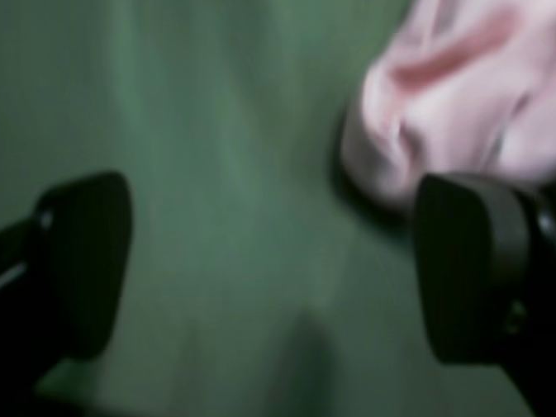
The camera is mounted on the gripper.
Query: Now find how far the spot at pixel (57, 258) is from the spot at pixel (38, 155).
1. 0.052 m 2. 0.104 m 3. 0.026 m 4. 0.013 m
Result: 2
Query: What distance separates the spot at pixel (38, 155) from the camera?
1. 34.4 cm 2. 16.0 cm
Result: 2
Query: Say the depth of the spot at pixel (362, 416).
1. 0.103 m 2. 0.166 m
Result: 2
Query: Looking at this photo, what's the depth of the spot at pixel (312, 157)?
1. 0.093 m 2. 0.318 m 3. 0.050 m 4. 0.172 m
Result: 4
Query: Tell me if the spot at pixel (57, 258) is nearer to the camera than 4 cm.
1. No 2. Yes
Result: 1
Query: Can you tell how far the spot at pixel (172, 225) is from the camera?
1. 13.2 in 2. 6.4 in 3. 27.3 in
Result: 2
